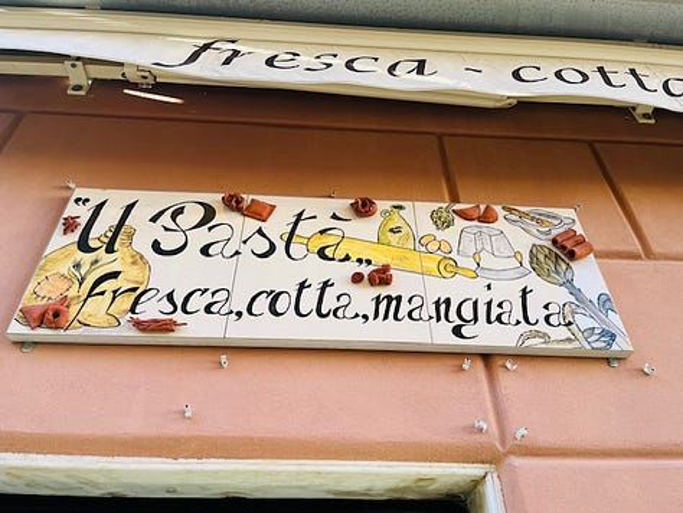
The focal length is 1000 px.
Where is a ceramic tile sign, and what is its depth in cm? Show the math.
Pixel: (319, 275)
Opposite edges: (38, 267), (604, 284)
Size in pixels = √((604 − 38)² + (284 − 267)²) = 566 px
Real size ≈ 113.0 cm
Depth = focal length × real size / size in pixels = 1000 × 113.0 / 566 = 199.6 cm
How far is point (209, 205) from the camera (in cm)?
212.9
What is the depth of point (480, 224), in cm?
214.5
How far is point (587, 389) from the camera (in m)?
1.924
